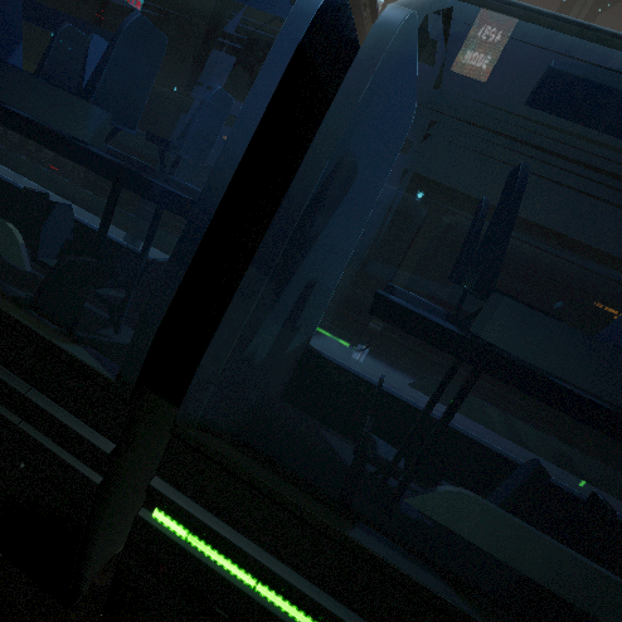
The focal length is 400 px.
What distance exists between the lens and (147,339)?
227cm

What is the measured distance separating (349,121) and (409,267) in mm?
24177

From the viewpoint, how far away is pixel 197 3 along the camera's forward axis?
90.0 ft

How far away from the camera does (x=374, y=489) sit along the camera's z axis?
384cm

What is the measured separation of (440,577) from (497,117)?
27.3 metres

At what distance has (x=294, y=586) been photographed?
2.21 m

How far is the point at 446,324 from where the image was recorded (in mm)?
2655

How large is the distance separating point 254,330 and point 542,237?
1009 inches

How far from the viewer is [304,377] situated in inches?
190

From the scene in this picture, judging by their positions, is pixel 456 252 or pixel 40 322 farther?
pixel 456 252

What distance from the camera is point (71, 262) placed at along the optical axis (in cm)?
314

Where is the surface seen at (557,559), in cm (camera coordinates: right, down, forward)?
(123, 126, 210)

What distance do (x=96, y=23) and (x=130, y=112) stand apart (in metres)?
17.6

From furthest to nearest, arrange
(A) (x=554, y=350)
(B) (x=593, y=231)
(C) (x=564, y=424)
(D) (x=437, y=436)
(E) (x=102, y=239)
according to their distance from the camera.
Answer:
(B) (x=593, y=231) > (C) (x=564, y=424) > (E) (x=102, y=239) > (D) (x=437, y=436) > (A) (x=554, y=350)

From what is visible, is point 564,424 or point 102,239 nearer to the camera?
point 102,239

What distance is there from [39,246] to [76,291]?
5.40ft

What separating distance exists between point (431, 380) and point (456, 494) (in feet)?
7.39

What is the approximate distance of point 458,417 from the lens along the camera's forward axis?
335 inches

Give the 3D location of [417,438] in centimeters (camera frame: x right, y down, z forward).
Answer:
(118, 144, 459)

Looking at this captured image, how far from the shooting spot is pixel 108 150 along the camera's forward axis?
420 centimetres

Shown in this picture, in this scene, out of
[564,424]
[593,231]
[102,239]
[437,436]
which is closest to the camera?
[437,436]

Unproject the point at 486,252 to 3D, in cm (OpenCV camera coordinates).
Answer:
(97, -32, 236)

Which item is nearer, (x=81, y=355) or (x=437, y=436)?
(x=81, y=355)
